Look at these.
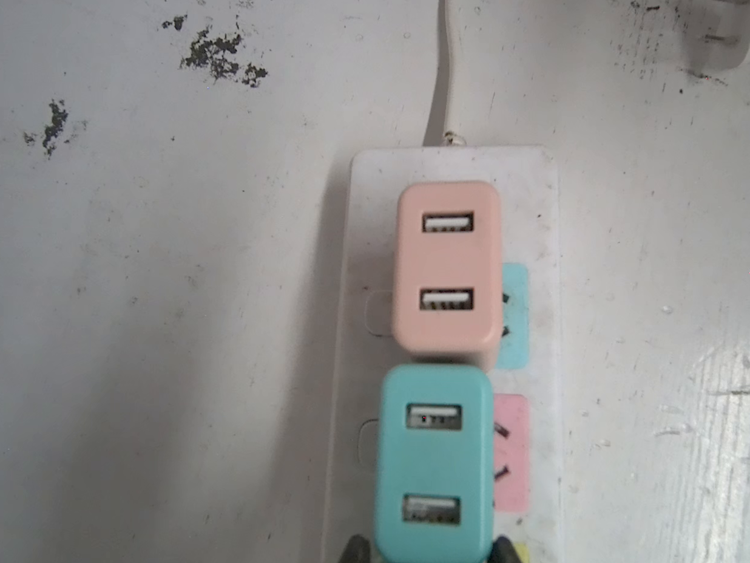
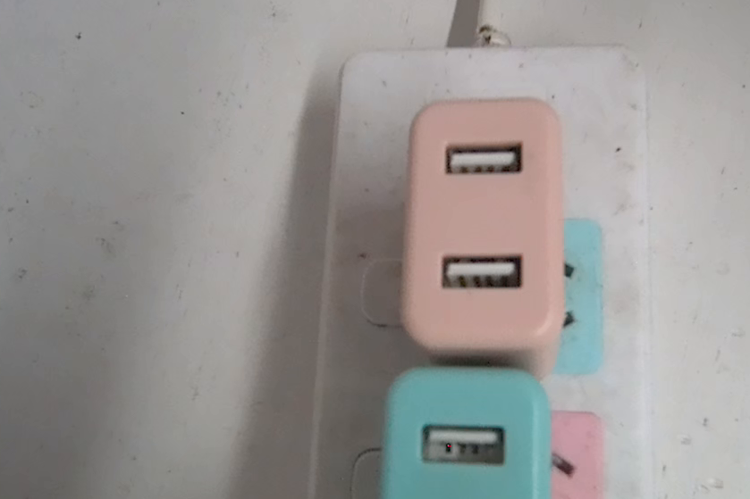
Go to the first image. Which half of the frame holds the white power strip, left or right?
Right.

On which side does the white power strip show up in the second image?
Right.

